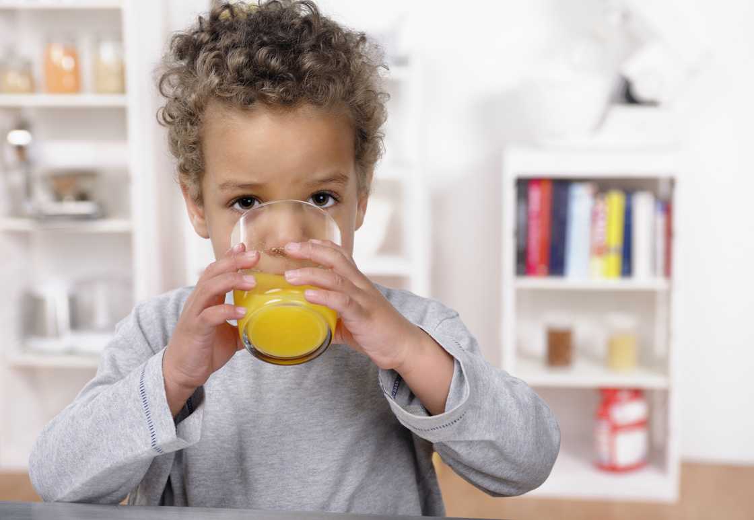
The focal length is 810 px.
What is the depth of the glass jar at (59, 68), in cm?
259.4
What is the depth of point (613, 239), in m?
2.412
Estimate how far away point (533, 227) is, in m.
2.434
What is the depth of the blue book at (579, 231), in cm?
241.8
